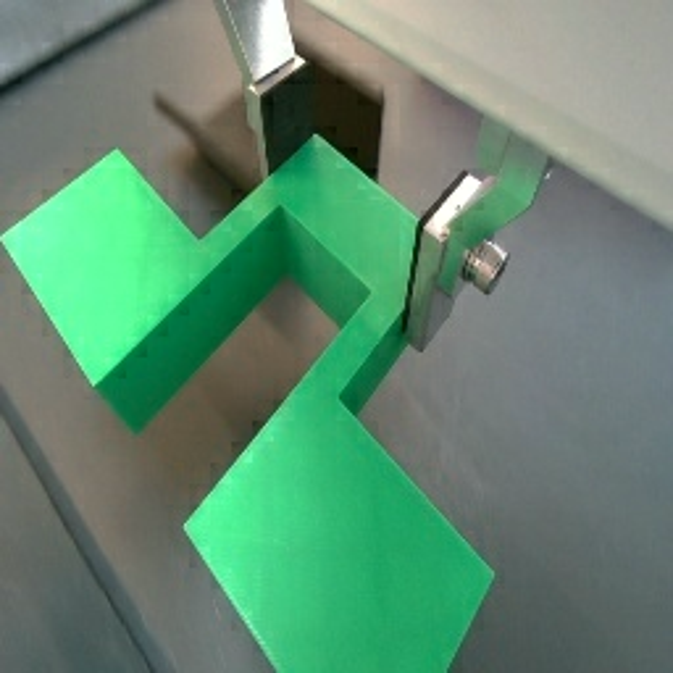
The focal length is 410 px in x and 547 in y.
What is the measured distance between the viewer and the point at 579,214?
266 mm

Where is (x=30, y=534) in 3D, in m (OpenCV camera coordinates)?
(-0.125, 0.063, 0.170)

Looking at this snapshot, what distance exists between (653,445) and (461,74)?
20.4 centimetres

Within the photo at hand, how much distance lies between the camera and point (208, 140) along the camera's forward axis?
24.0 cm

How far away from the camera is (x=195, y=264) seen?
0.471ft

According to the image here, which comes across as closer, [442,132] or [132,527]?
[132,527]

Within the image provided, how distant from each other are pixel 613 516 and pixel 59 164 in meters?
0.372

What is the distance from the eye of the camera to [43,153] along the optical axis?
29.3cm

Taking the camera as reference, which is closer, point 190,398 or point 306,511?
point 306,511

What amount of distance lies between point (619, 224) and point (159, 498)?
297 millimetres

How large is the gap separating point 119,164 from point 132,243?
3.3cm

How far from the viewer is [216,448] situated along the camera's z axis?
201 mm

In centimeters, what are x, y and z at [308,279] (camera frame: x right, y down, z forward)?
(-0.8, -1.7, 17.0)

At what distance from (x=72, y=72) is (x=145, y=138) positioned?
0.328ft

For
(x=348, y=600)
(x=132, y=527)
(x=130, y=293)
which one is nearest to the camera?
(x=348, y=600)

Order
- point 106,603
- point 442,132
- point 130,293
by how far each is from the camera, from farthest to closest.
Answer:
point 442,132, point 106,603, point 130,293

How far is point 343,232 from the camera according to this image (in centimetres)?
15.0

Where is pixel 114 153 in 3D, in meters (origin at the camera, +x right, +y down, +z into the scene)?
(-0.087, -0.055, 0.164)

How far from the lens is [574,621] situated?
169 millimetres

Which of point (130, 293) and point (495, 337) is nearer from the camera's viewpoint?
point (130, 293)

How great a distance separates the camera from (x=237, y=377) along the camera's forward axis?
217mm

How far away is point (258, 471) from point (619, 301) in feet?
0.752

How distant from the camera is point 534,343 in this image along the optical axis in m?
0.225
